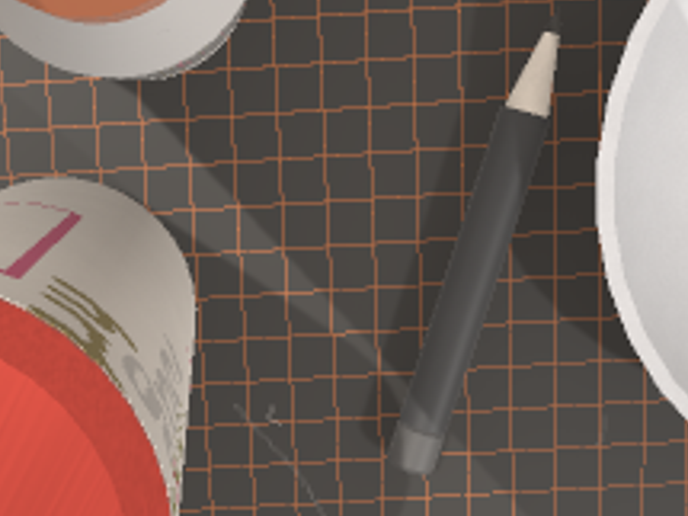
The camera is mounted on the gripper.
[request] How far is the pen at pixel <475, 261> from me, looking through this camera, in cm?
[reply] 23.7 cm
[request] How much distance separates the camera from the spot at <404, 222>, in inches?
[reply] 9.6 in
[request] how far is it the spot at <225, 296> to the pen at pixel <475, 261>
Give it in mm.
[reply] 49 mm
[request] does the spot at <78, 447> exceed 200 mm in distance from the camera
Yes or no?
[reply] No
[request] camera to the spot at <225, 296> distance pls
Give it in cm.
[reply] 24.3 cm
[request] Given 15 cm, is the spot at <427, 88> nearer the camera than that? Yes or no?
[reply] No
